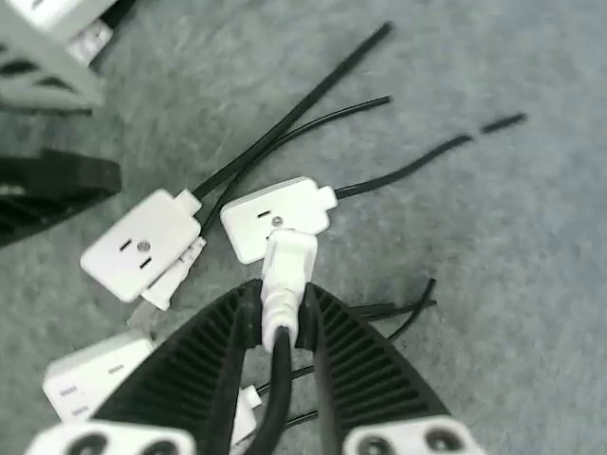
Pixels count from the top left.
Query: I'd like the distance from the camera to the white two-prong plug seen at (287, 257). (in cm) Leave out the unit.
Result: 12.4
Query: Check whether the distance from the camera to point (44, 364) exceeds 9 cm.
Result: Yes.
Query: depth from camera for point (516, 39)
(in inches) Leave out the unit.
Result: 9.9
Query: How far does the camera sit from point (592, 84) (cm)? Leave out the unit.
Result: 27.3
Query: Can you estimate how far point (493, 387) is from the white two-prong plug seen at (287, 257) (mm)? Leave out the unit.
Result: 247
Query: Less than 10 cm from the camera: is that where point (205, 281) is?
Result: No.
